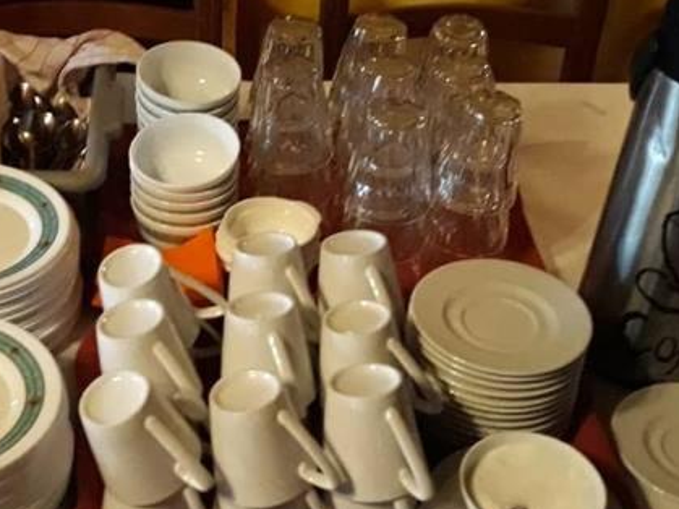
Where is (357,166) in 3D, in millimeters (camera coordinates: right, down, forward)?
(14, -72, 1021)

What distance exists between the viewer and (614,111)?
1.26m

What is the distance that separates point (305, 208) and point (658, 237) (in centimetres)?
26

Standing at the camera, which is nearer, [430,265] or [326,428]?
[326,428]

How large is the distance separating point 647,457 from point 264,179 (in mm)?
382

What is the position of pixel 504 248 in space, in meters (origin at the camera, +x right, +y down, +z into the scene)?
(0.13, 0.00, 1.04)

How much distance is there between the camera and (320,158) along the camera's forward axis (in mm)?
1063

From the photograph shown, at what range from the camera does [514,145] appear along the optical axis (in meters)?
1.03

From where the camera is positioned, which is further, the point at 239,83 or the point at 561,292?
the point at 239,83

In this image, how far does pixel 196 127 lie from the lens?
102 centimetres

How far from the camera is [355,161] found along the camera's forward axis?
102 centimetres

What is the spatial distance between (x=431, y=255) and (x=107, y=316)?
329 mm

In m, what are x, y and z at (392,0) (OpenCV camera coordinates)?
(0.07, -0.33, 1.67)

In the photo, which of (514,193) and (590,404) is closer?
(590,404)

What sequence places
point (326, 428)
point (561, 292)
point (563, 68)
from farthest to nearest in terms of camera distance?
point (563, 68)
point (561, 292)
point (326, 428)

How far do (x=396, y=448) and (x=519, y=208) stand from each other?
0.40m

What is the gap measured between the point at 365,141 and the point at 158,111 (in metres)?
0.18

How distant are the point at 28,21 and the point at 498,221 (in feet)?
2.10

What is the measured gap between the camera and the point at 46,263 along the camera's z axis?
34.3 inches

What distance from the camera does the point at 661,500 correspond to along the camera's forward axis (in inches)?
33.7

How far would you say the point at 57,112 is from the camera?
115cm

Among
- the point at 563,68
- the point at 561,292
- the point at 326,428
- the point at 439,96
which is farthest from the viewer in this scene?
the point at 563,68

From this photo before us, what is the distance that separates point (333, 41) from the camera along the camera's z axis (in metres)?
1.41
